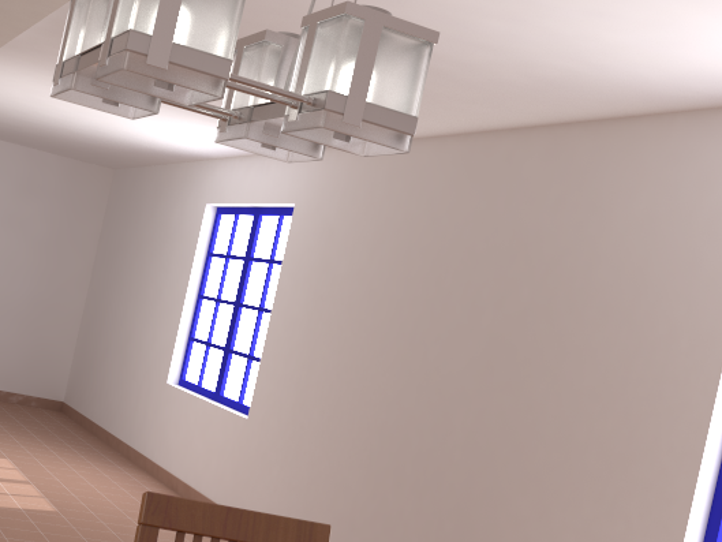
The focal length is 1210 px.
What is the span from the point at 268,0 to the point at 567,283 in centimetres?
176

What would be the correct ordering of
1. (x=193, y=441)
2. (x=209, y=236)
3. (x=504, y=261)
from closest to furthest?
(x=504, y=261) < (x=193, y=441) < (x=209, y=236)

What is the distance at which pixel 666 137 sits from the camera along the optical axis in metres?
4.84

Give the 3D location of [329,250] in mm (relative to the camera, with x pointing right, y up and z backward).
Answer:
(-191, 121, -7273)

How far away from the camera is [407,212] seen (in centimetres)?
653

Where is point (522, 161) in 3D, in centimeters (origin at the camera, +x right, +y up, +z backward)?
(73, 50, -568)

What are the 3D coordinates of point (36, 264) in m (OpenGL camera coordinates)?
(-3.22, 0.07, -11.78)

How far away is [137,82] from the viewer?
117 cm

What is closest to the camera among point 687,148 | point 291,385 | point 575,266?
point 687,148

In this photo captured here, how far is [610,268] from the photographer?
195 inches

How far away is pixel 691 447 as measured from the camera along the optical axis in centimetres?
435

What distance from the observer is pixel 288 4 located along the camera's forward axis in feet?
14.4

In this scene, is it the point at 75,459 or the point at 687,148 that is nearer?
the point at 687,148

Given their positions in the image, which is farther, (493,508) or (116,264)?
(116,264)

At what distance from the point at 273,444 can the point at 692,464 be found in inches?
138

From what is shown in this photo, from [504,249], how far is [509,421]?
823 mm

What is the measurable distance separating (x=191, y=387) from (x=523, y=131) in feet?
13.9

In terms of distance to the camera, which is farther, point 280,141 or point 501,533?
point 501,533

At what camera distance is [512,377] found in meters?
5.37

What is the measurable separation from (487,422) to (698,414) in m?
1.27

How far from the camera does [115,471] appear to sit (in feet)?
29.3

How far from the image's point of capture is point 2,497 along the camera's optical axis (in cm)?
696

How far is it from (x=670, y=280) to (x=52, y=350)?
844 cm
